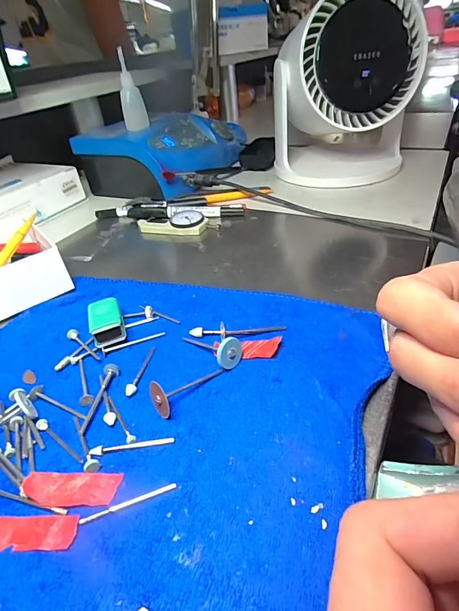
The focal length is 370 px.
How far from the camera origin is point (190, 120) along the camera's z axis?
562mm

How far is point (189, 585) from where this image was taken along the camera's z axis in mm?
138

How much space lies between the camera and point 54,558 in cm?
15.0

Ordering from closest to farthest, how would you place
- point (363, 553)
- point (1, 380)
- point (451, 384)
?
point (363, 553) < point (451, 384) < point (1, 380)

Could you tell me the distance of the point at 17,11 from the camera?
1090mm

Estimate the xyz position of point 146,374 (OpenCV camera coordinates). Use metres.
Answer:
(-0.053, 0.044, 0.232)

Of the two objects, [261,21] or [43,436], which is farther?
[261,21]

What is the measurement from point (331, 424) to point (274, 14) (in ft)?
3.477

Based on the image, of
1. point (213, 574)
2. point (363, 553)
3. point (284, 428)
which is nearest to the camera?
point (363, 553)

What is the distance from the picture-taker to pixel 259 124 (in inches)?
40.71

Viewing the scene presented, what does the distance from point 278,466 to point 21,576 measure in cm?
11.4

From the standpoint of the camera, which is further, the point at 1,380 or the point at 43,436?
the point at 1,380

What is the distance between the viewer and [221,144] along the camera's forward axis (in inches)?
22.77

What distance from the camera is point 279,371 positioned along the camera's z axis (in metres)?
0.221

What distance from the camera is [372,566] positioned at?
74 mm

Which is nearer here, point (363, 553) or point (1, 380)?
point (363, 553)

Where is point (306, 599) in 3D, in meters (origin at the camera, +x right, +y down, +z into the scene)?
(0.028, 0.106, 0.131)

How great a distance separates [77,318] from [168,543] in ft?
0.621

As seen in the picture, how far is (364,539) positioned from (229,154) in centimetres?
59.7

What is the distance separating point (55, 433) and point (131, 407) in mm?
42

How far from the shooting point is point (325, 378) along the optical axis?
214mm

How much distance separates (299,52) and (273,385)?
0.420 meters

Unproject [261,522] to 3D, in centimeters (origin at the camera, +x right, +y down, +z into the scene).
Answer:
(1.4, 9.2, 15.4)
